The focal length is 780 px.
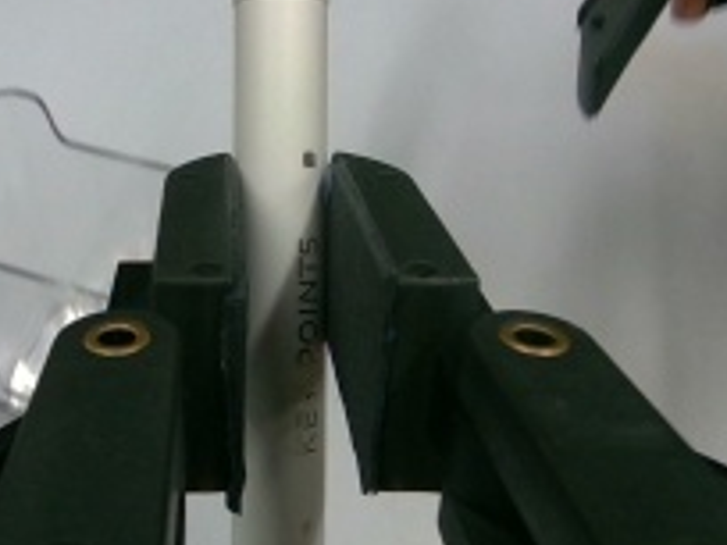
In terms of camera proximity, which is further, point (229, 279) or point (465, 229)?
point (465, 229)

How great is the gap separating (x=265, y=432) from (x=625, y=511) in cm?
6.4

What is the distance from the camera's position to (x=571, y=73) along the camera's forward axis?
400mm

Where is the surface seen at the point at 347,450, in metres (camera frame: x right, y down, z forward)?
(-0.006, 0.059, 0.261)

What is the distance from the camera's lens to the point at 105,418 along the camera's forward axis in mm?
61

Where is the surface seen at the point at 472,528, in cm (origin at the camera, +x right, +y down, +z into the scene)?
(1.0, 2.5, 7.9)

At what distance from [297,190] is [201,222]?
0.023 metres

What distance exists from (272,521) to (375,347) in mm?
40

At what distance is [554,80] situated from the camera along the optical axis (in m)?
0.395

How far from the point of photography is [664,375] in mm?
297

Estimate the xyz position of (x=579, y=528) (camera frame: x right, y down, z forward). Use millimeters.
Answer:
(15, 18, 58)

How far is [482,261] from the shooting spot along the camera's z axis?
1.047 ft

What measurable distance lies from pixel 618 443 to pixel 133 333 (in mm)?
43

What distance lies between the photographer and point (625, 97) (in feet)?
1.282

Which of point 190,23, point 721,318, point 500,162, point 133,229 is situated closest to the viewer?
point 133,229

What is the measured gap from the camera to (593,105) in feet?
0.653

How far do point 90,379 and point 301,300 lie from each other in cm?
4.8

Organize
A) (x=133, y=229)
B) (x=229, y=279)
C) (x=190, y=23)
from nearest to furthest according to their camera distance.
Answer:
1. (x=229, y=279)
2. (x=133, y=229)
3. (x=190, y=23)

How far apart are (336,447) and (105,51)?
0.234m

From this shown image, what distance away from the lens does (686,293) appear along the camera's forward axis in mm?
322

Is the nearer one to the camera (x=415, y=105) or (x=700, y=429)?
(x=700, y=429)

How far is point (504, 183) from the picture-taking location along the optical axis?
348 mm

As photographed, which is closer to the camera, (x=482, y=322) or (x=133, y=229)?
(x=482, y=322)
